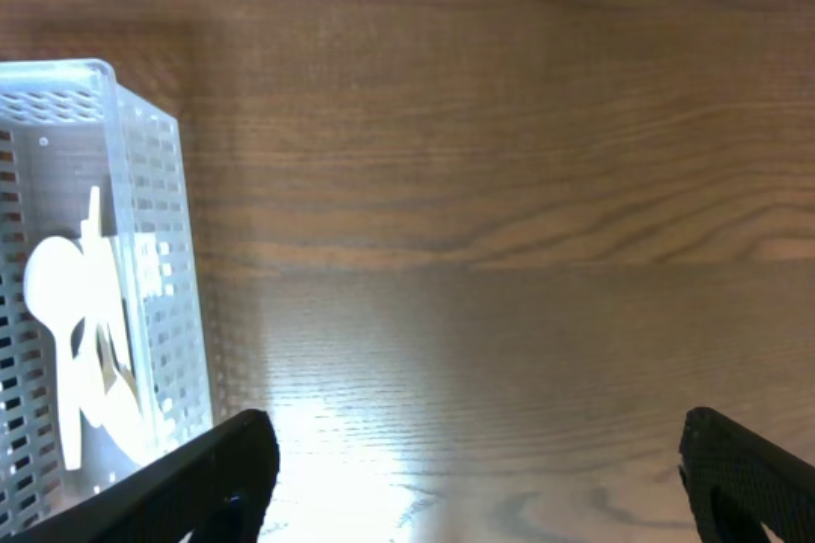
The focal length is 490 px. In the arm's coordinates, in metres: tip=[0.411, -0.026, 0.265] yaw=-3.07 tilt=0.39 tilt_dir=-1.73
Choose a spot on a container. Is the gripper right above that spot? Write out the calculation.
Container: pixel (83, 138)
Going straight down, the gripper lands at: (435, 298)
Error right in the image ≈ -0.246 m
Error up in the image ≈ 0.113 m
Image right, in the arm's axes = (cos(yaw), sin(yaw)) = (cos(-3.07), sin(-3.07)) = (-0.997, -0.072)
Image up, in the arm's axes = (-sin(yaw), cos(yaw)) = (0.072, -0.997)
Move = error right · image right + error up · image up = -0.246 · (-0.997, -0.072) + 0.113 · (0.072, -0.997) = (0.253, -0.095) m
New position = tip + move = (0.411, -0.026) + (0.253, -0.095) = (0.664, -0.121) m
Distance to move = √(0.253² + (-0.095)²) = 0.270 m
Lined up (within 0.02 m)? 0.270 ≥ 0.02, so no
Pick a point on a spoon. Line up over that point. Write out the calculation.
Spoon: pixel (56, 272)
Going straight down, the gripper lands at: (435, 298)
Error right in the image ≈ -0.262 m
Error up in the image ≈ 0.020 m
Image right, in the arm's axes = (cos(yaw), sin(yaw)) = (cos(-3.07), sin(-3.07)) = (-0.997, -0.072)
Image up, in the arm's axes = (-sin(yaw), cos(yaw)) = (0.072, -0.997)
Move = error right · image right + error up · image up = -0.262 · (-0.997, -0.072) + 0.020 · (0.072, -0.997) = (0.263, -0.001) m
New position = tip + move = (0.411, -0.026) + (0.263, -0.001) = (0.674, -0.027) m
Distance to move = √(0.263² + (-0.001)²) = 0.263 m
Lined up before moving (within 0.02 m)? 0.263 ≥ 0.02, so no
